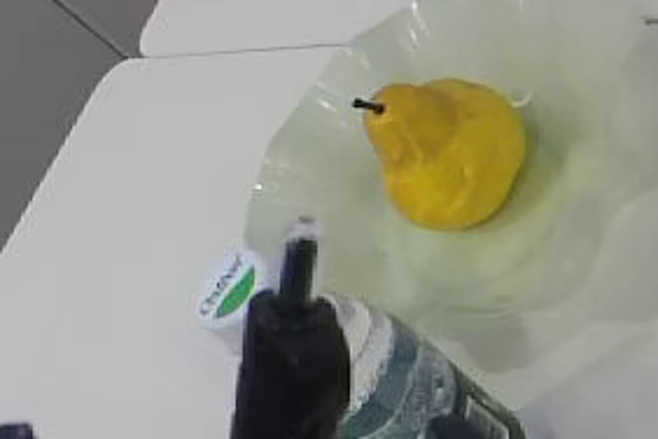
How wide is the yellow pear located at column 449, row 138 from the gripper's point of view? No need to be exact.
About 7cm
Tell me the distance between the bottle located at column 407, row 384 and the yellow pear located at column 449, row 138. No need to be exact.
About 17cm
